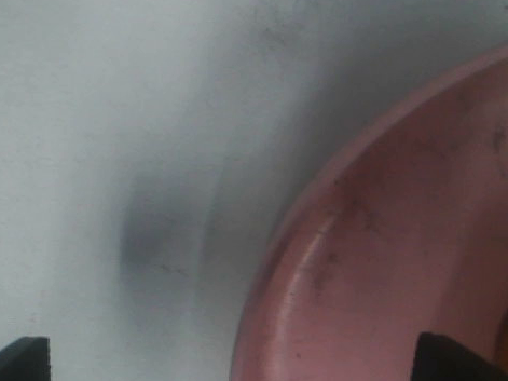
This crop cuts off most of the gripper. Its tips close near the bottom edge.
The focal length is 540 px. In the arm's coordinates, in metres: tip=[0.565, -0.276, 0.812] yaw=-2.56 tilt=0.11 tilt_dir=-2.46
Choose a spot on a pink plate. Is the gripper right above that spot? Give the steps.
Pink plate: pixel (420, 233)
Spot straight below the gripper: (210, 274)
Gap right in the picture ≈ 0.065 m
Gap up in the picture ≈ 0.015 m
Picture right, in the arm's axes = (cos(yaw), sin(yaw)) = (cos(-2.56), sin(-2.56)) = (-0.836, -0.549)
Picture up, in the arm's axes = (-sin(yaw), cos(yaw)) = (0.549, -0.836)
Move = gap right · picture right + gap up · picture up = 0.065 · (-0.836, -0.549) + 0.015 · (0.549, -0.836) = (-0.046, -0.048) m
Target = tip + move = (0.565, -0.276) + (-0.046, -0.048) = (0.519, -0.324) m
Distance to move = √((-0.046)² + (-0.048)²) = 0.066 m
Lined up (within 0.02 m)? 0.066 ≥ 0.02, so no
